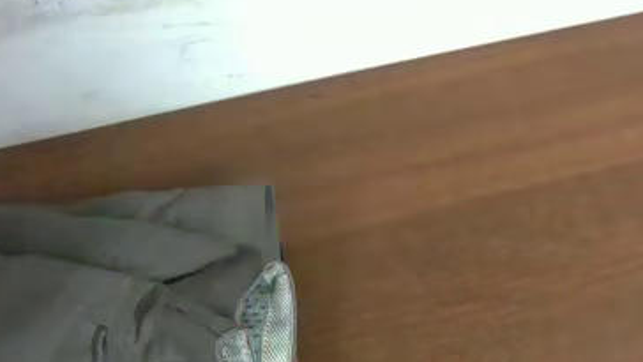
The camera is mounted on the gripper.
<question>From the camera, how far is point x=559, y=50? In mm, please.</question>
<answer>504 mm from the camera.</answer>
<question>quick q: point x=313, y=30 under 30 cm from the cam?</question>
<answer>no</answer>
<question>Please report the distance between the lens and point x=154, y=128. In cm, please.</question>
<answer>52.9 cm or so.</answer>
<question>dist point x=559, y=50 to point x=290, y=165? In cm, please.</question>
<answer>Roughly 26.3 cm.</answer>
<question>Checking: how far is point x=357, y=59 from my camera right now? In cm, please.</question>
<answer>Approximately 51.5 cm.</answer>
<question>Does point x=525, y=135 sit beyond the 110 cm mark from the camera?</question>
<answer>no</answer>
